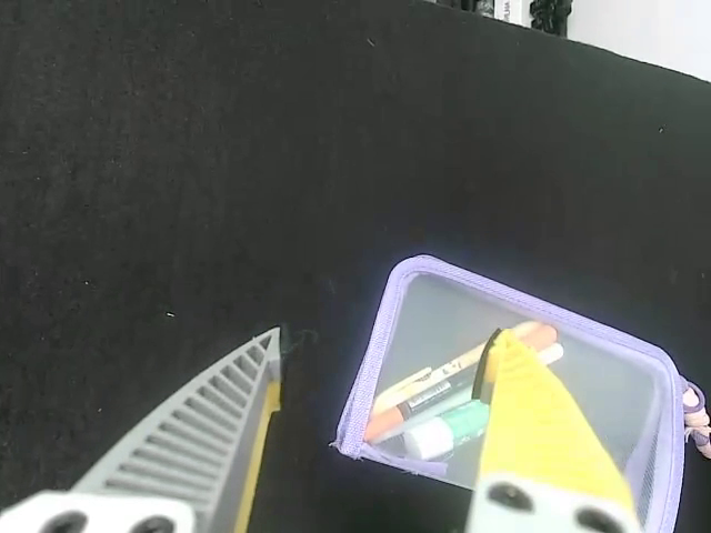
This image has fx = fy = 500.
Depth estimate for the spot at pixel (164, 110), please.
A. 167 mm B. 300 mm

B.

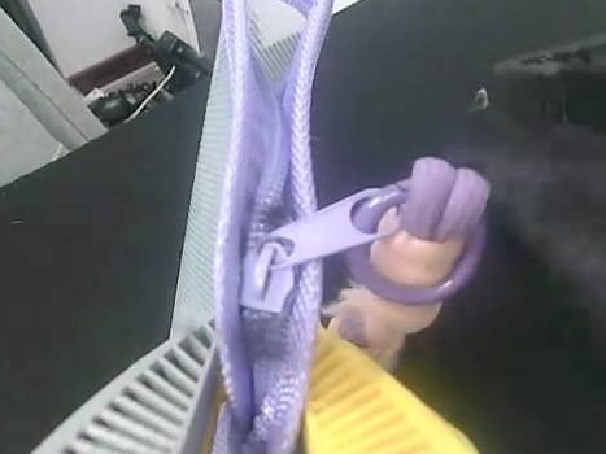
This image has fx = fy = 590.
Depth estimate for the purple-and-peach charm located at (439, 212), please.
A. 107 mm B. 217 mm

A.

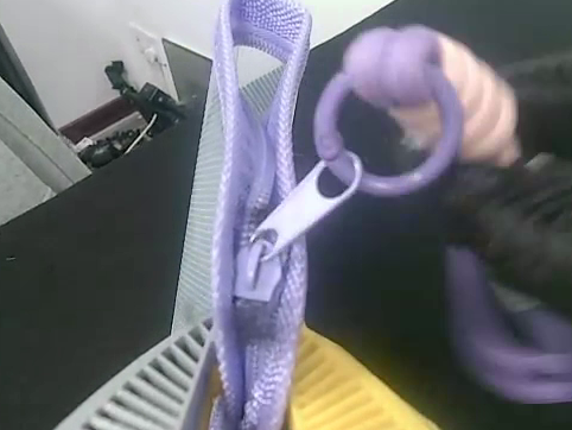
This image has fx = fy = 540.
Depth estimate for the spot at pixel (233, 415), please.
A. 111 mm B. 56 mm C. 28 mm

A.

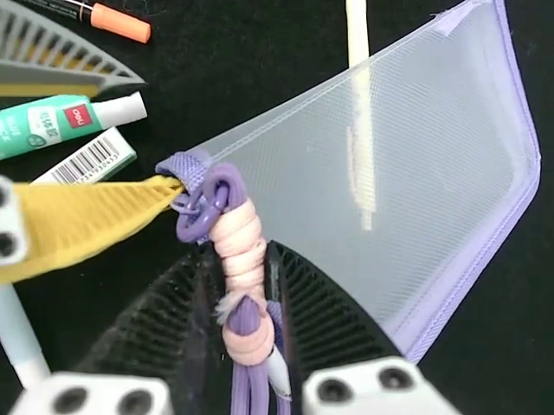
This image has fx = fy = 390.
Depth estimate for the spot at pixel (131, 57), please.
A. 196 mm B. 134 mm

A.

